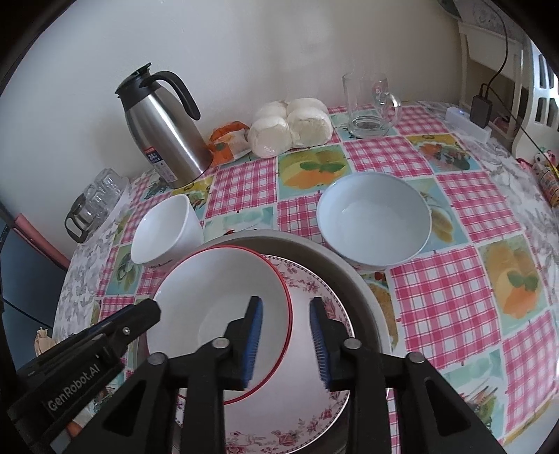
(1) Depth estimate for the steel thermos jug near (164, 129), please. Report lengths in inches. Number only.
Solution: 12.5
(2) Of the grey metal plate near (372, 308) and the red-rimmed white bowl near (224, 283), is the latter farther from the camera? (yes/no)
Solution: yes
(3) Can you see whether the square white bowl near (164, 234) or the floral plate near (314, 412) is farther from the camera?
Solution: square white bowl
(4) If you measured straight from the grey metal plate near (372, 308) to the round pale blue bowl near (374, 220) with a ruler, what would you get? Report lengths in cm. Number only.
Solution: 10.8
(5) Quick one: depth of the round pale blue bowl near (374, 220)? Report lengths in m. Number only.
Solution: 0.216
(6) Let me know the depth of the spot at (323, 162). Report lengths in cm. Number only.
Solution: 32.3
